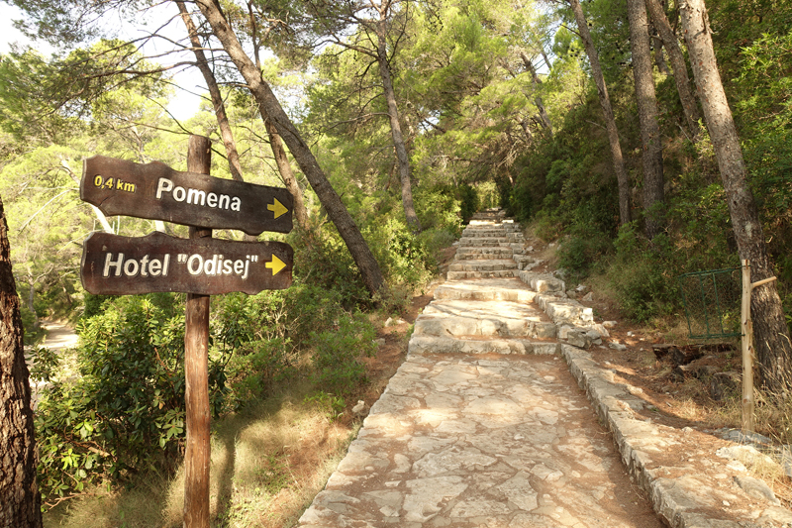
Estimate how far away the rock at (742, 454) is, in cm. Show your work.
Edge pixels: (722, 447), (775, 465)
Actual size ≈ 36.0 cm
Size in the image = √((775 - 722)² + (465 - 447)²) = 56 px
Focal length ≈ 420 px
Distance = focal length · actual size / size in the image = 420 · 36.0 / 56 = 270.0 cm
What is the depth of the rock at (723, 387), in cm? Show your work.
Edge pixels: (710, 384), (740, 384)
Actual size ≈ 27.9 cm
Size in the image = 740 - 710 = 30 px
Distance = focal length · actual size / size in the image = 420 · 27.9 / 30 = 390.6 cm
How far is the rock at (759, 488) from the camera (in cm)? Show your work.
Edge pixels: (734, 476), (780, 504)
Actual size ≈ 30.3 cm
Size in the image = √((780 - 734)² + (504 - 476)²) = 54 px
Distance = focal length · actual size / size in the image = 420 · 30.3 / 54 = 235.7 cm
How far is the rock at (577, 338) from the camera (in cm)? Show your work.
Edge pixels: (567, 335), (591, 342)
Actual size ≈ 34.0 cm
Size in the image = √((591 - 567)² + (342 - 335)²) = 25 px
Distance = focal length · actual size / size in the image = 420 · 34.0 / 25 = 571.2 cm
